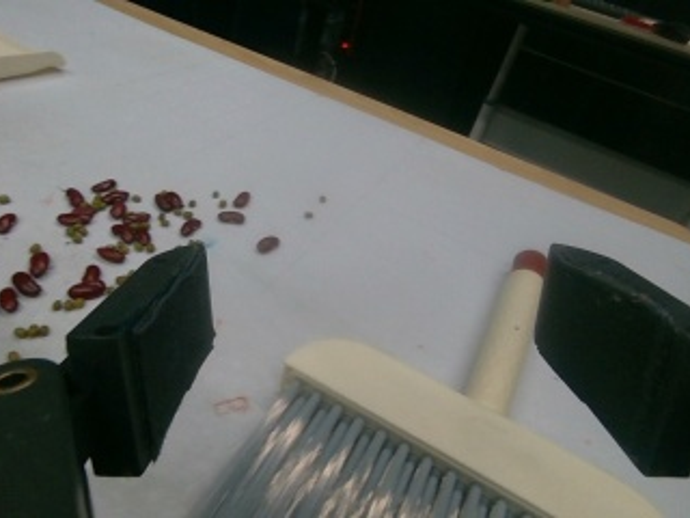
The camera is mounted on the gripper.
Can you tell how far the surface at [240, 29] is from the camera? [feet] 5.0 feet
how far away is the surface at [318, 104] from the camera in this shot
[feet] 1.5 feet
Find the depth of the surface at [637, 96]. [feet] 4.7 feet
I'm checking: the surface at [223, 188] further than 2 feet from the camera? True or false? false
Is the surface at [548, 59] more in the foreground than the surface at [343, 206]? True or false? false
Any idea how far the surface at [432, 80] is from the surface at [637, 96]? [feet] 2.2 feet
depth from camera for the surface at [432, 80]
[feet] 5.8 feet
